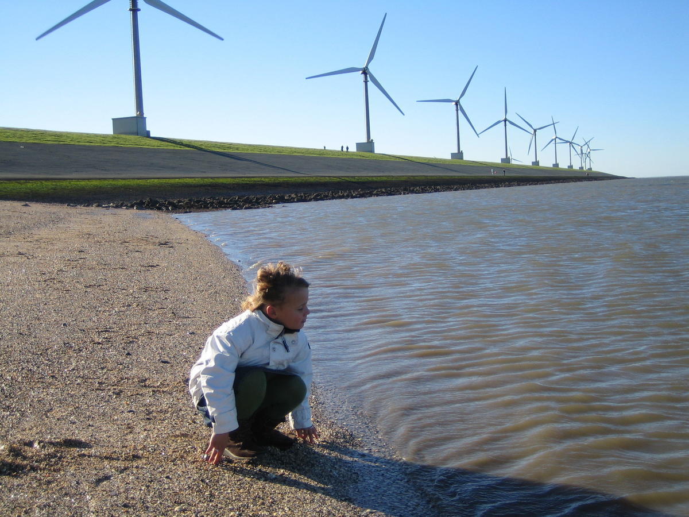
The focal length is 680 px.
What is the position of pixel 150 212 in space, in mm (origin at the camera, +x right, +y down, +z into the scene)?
(-7224, -1723, 25219)

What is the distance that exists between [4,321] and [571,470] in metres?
4.99

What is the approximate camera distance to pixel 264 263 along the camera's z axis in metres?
11.9

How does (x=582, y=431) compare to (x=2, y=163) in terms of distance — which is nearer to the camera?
(x=582, y=431)

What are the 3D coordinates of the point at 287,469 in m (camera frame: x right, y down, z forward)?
(-0.31, 1.15, 3.69)

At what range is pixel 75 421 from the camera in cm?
398

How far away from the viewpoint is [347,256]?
42.0ft

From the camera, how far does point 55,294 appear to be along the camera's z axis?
24.9 ft

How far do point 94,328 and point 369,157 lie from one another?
69768 millimetres

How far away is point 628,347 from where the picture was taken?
20.6 feet

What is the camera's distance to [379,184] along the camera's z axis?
157ft

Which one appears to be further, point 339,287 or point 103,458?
point 339,287

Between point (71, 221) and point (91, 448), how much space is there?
52.0 ft

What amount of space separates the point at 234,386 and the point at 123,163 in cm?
4054

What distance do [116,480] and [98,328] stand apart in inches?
126

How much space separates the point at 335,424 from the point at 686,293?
19.8ft

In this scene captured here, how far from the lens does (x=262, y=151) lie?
6431 cm

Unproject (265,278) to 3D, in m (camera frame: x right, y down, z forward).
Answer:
(-0.43, 0.11, 3.68)

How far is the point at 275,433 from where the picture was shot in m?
3.90

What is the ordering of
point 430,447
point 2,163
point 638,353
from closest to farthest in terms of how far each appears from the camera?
point 430,447 < point 638,353 < point 2,163

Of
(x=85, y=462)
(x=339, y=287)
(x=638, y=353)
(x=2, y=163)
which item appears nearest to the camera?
(x=85, y=462)

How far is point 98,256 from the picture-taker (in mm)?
11211

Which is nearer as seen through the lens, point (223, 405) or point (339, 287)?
point (223, 405)
